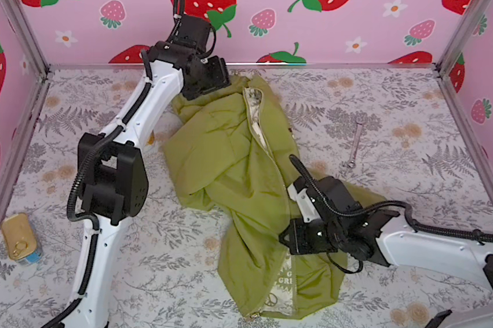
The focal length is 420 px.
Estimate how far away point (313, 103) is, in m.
1.163
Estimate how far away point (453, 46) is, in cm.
120.8
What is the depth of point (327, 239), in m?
0.768
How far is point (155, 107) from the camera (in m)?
0.675
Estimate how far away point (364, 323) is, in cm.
80.9
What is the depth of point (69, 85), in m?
1.198
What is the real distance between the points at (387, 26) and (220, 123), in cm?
56.5
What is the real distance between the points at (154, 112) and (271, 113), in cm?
39.5
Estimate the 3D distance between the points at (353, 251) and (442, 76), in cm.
81.4
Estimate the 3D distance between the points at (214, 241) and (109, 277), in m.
0.299
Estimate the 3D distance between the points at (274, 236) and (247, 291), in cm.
12.6
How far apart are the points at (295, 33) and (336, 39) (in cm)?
12.5
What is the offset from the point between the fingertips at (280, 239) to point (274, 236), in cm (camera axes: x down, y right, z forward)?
-0.5, -1.2, -0.1
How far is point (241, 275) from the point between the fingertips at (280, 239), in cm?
11.3
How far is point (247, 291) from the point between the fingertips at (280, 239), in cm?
12.9
